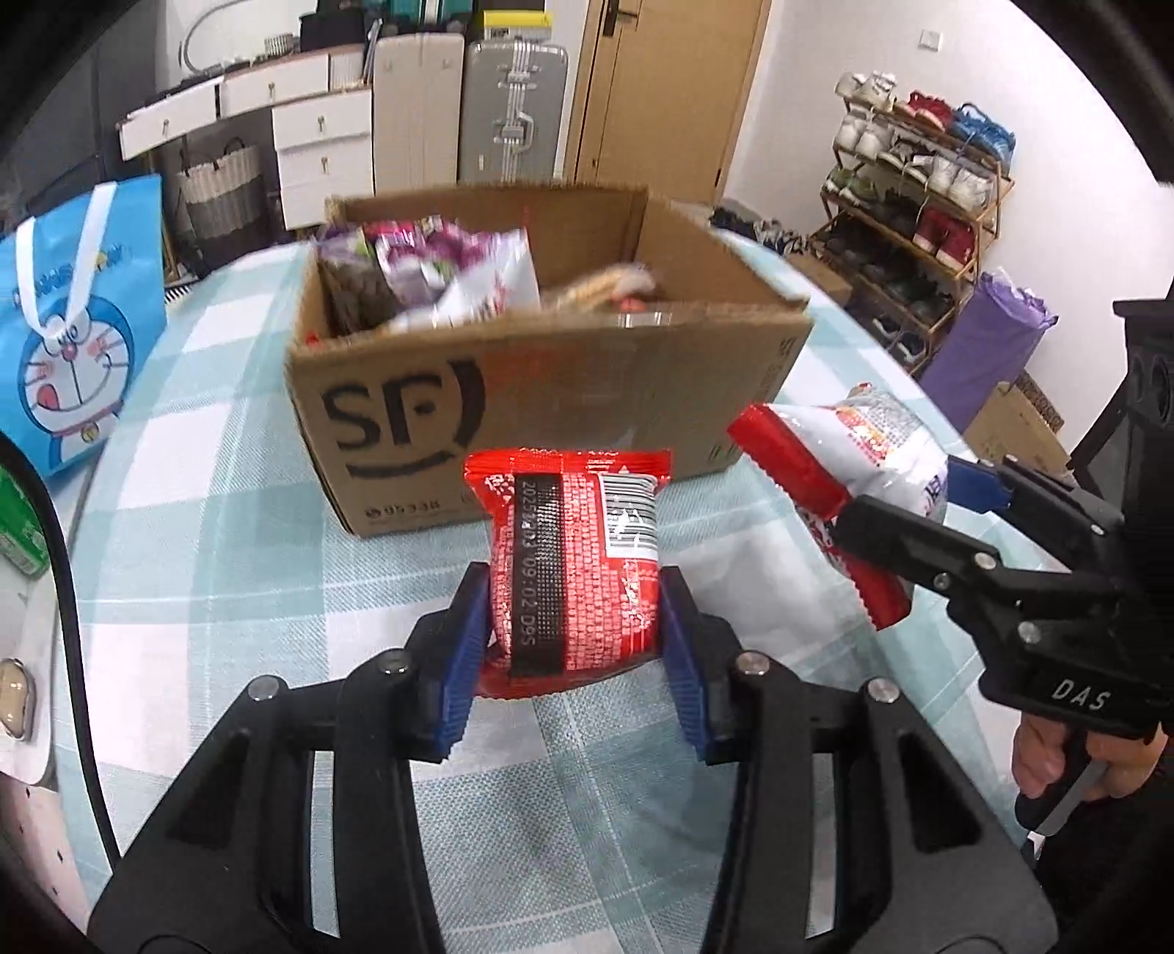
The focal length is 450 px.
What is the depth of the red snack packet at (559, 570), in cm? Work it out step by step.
Real size ≈ 4.4 cm
Edge pixels: (490, 575), (657, 564)
Apparent size = √((657 - 490)² + (575 - 564)²) = 167 px
Distance = focal length · real size / apparent size = 450 · 4.4 / 167 = 11.9 cm
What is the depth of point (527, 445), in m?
0.169
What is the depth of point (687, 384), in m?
0.171
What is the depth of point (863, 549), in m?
0.113
